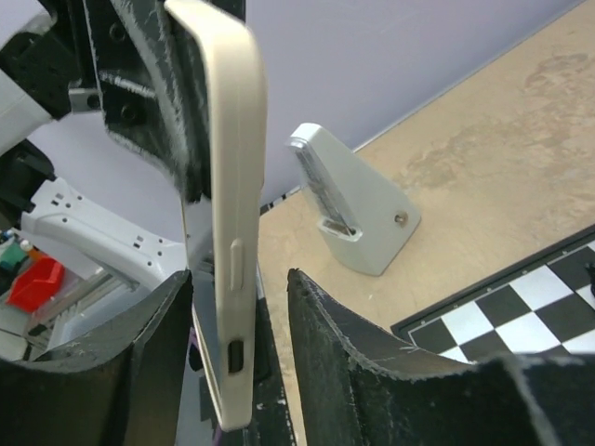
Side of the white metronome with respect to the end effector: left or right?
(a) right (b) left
a
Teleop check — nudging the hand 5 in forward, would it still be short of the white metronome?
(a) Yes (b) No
a
